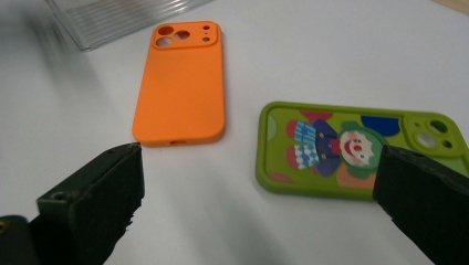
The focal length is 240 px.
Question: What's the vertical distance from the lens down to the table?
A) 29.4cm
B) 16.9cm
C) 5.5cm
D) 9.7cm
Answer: B

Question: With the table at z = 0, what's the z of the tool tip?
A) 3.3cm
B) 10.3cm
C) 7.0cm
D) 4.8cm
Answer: C

